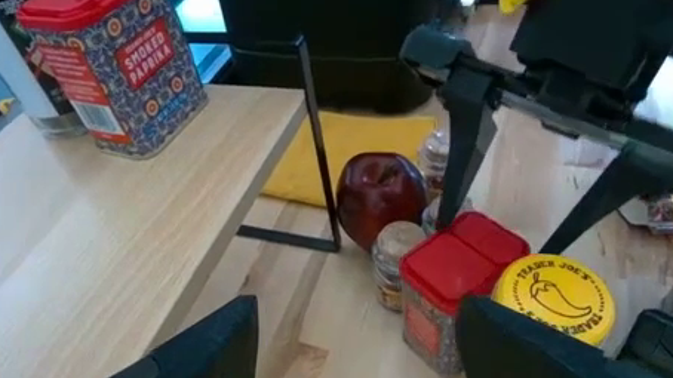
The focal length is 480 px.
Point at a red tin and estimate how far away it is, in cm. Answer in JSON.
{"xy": [111, 58], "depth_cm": 22.4}
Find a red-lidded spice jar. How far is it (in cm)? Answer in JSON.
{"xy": [463, 267], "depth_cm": 26.1}
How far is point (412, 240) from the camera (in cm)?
30.7
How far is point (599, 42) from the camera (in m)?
0.209
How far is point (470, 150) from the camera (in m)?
0.263
